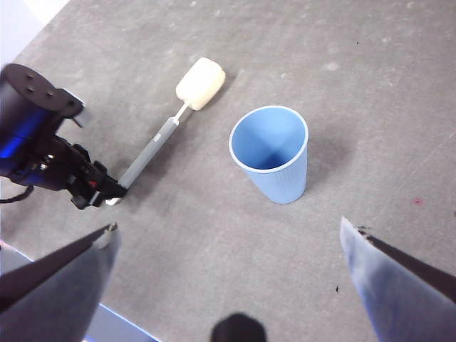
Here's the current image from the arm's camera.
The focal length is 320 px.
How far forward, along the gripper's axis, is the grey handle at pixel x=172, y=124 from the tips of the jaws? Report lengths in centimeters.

37.9 centimeters.

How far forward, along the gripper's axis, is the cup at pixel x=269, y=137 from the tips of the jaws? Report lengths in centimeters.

26.0 centimeters.

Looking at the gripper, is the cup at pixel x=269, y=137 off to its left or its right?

Right.

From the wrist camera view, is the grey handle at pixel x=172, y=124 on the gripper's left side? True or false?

True.

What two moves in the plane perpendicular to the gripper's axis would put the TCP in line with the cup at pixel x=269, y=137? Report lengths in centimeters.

Right: 4.4 centimeters, down: 3.1 centimeters.

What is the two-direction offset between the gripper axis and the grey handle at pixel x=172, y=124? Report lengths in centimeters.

Left: 9.5 centimeters, down: 4.3 centimeters.

